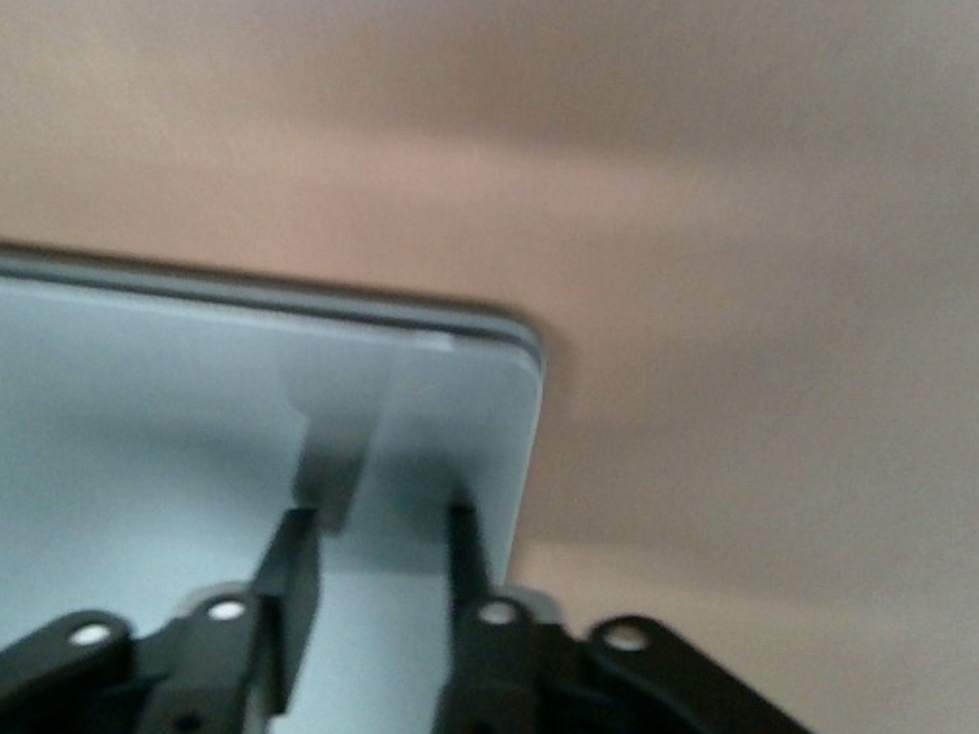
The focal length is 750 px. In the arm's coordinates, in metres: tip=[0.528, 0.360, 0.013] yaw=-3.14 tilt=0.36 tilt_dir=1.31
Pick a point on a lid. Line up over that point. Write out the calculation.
Lid: at (64, 416)
Where the gripper would land: (391, 524)
Offset right in the image ≈ -0.073 m
Offset up in the image ≈ 0.027 m
Image right, in the arm's axes = (cos(yaw), sin(yaw)) = (cos(-3.14), sin(-3.14)) = (-1.000, -0.002)
Image up, in the arm's axes = (-sin(yaw), cos(yaw)) = (0.002, -1.000)
Move = offset right × image right + offset up × image up = -0.073 × (-1.000, -0.002) + 0.027 × (0.002, -1.000) = (0.073, -0.027) m
New position = tip + move = (0.528, 0.360) + (0.073, -0.027) = (0.601, 0.333) m
Distance to move = √(0.073² + (-0.027)²) = 0.078 m
Already lined up (within 0.02 m)? 0.078 ≥ 0.02, so no
